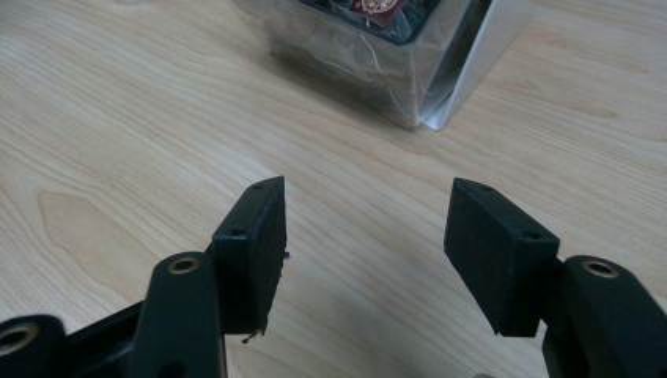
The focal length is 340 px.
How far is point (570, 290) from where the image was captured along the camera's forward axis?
0.209 feet

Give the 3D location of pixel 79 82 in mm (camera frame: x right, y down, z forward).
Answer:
(-163, -68, 218)

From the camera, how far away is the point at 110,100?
0.209 m

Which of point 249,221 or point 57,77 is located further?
point 57,77

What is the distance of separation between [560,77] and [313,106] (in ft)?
0.545

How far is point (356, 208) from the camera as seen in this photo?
0.167m

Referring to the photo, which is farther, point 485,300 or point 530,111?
point 530,111

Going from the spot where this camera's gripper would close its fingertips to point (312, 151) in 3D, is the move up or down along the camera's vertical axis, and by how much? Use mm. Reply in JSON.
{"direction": "up", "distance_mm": 27}

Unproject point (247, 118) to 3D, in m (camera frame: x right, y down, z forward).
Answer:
(-0.050, -0.041, 0.201)

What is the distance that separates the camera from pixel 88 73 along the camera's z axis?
0.223m

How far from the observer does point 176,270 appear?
0.067 metres

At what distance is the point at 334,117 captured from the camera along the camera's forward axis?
0.202 metres

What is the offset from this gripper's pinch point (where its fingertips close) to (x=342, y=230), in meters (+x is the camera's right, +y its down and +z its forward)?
(-0.005, 0.013, 0.048)

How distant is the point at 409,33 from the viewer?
13.6cm

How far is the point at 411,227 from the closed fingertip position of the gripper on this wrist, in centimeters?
5.8

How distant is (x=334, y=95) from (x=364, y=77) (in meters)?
0.040

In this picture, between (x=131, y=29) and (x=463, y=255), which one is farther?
(x=131, y=29)

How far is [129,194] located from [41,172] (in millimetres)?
52

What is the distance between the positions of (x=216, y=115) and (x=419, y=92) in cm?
11.7

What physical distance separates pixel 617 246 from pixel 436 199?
84 millimetres

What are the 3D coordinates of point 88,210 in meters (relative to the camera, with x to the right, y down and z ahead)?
(-0.119, 0.011, 0.165)

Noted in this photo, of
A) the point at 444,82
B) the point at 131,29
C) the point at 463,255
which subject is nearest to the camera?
the point at 463,255

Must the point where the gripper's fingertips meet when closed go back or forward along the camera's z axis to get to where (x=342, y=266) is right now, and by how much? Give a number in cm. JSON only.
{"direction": "forward", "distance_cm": 3.8}

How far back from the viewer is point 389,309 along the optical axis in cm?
14.1

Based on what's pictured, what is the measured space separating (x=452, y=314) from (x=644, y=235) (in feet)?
0.344

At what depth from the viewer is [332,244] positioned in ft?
0.514

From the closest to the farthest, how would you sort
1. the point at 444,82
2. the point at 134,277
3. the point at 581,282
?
the point at 581,282
the point at 134,277
the point at 444,82
